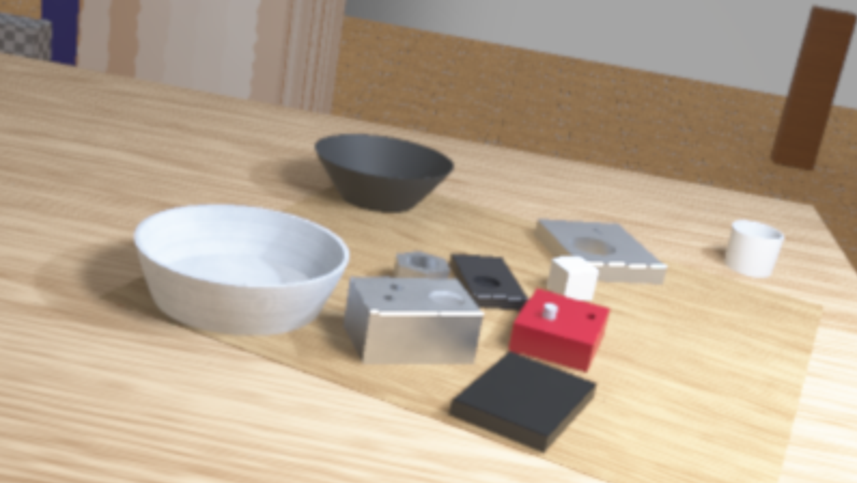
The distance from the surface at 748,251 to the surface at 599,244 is 14 cm.
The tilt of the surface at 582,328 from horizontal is 1 deg.
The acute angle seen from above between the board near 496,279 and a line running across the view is 79 deg.
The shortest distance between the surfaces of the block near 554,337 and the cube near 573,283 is 4 cm.
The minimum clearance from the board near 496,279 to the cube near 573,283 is 3 cm.
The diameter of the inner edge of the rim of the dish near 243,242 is 14 cm.
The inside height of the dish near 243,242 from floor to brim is 3 cm.
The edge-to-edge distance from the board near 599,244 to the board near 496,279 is 6 cm.
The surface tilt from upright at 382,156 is 35 deg.
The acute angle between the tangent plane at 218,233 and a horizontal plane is 70 deg.
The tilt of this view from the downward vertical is 70 deg.
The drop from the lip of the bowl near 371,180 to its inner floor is 4 cm.
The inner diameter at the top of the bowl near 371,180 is 13 cm.
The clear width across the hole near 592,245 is 4 cm.
